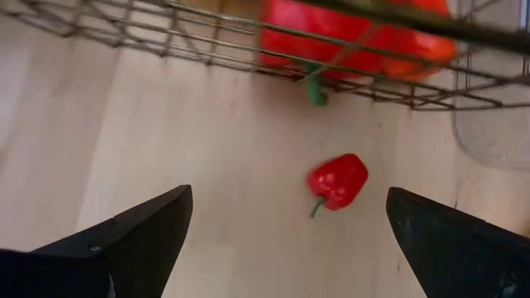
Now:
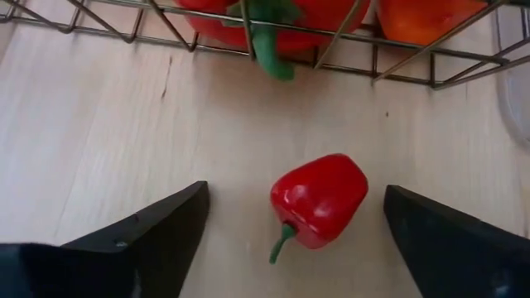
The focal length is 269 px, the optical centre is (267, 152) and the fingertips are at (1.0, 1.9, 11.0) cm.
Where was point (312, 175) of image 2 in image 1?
[337, 167]
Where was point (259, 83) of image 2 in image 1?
[298, 99]
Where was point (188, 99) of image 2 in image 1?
[249, 109]
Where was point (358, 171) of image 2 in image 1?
[362, 165]
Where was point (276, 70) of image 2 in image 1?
[318, 102]
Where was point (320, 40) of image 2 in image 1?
[343, 78]
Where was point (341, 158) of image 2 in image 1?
[353, 156]
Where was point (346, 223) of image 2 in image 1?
[355, 196]
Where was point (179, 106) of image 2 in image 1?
[243, 113]
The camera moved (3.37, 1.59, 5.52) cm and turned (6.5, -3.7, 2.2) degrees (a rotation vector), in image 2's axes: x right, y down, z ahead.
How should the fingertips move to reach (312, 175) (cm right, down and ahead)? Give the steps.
Match in image 1: (337, 167)
Lens distortion: small
Corrected for the turn = (337, 167) rotated by (-6.5, 3.7, -2.2) degrees = (358, 195)
Shift in x = 358 - 312 = 46 px
Pixels from centre = 358 - 267 = 91 px
Depth = (focal length * move right - pixels from centre * move ahead) / shift = (269 * 3.37 - 91 * 5.52) / 46 = (906.53 - 502.32) / 46 = 404.21 / 46 = 8.8 cm
Right of the camera = (x - centre x) * depth / focal length = (312 - 267) * 8.8 / 269 = 1.5 cm
Down from the camera = (y - centre y) * depth / focal length = (175 - 152) * 8.8 / 269 = 0.8 cm
Offset = (right, down, depth) - fingertips = (1.5, 0.8, 8.8) - (1.0, 1.9, 11.0) = (0.5, -1.1, -2.2) cm
Is that point where the fingertips would close? maybe
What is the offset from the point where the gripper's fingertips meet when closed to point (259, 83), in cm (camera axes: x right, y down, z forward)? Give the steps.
Match in image 1: (298, 99)
Lens distortion: small
Corrected for the turn = (298, 99) rotated by (-6.5, 3.7, -2.2) degrees = (314, 128)
Shift in x = 314 - 259 = 55 px
Pixels from centre = 314 - 267 = 47 px
Depth = (focal length * move right - pixels from centre * move ahead) / shift = (269 * 3.37 - 47 * 5.52) / 55 = (906.53 - 259.44) / 55 = 647.09 / 55 = 11.8 cm
Right of the camera = (x - centre x) * depth / focal length = (259 - 267) * 11.8 / 269 = -0.4 cm
Down from the camera = (y - centre y) * depth / focal length = (83 - 152) * 11.8 / 269 = -3.0 cm
Offset = (right, down, depth) - fingertips = (-0.4, -3.0, 11.8) - (1.0, 1.9, 11.0) = (-1.4, -4.9, 0.8) cm
Is that point where the fingertips would close? no
